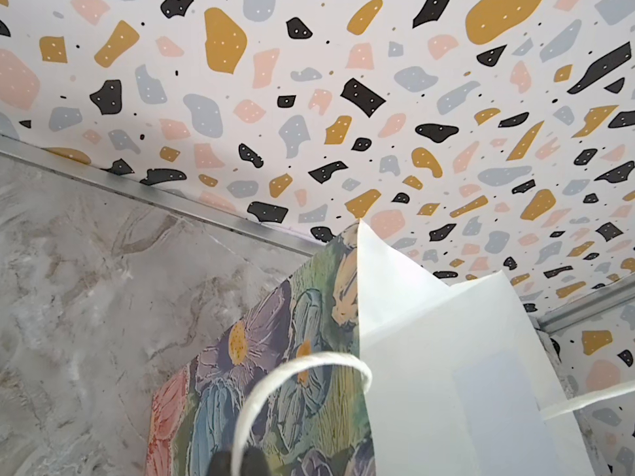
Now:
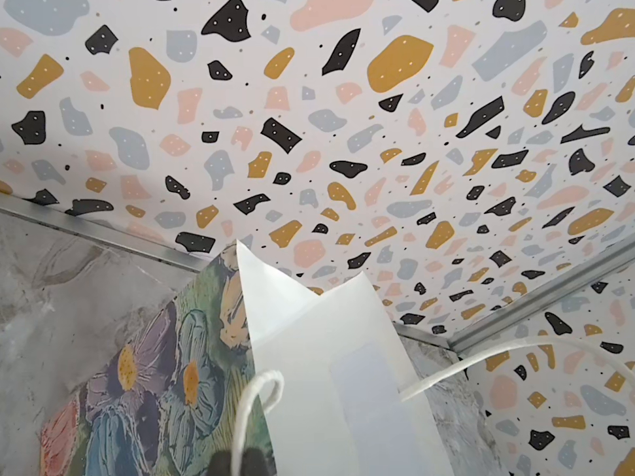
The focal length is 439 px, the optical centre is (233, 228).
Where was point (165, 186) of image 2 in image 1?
[238, 154]
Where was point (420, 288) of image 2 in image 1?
[510, 263]
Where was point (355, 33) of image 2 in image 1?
out of view
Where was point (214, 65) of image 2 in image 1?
[293, 22]
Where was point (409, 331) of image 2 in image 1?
hidden
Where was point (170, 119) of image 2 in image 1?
[245, 83]
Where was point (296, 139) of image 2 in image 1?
[379, 101]
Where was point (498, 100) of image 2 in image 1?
[624, 47]
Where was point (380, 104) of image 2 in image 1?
[479, 58]
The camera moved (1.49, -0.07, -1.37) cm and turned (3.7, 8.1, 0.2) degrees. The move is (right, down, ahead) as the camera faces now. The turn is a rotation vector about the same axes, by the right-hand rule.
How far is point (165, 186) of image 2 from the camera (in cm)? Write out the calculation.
In image 1: (238, 154)
Lens distortion: small
Corrected for the turn = (238, 154) rotated by (-3.7, -8.1, -0.2) degrees = (176, 183)
Disparity in x = 176 − 165 = 11 px
Pixels from centre = 176 − 233 = -57 px
Depth = (focal length × move right − pixels from centre × move ahead) / disparity = (439 × 1.49 − (-57) × (-1.37)) / 11 = (654.11 − 78.09) / 11 = 576.02 / 11 = 52.4 cm
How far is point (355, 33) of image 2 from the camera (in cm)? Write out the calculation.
In image 1: out of view, so can't triangulate
Depth ≈ 42.2 cm
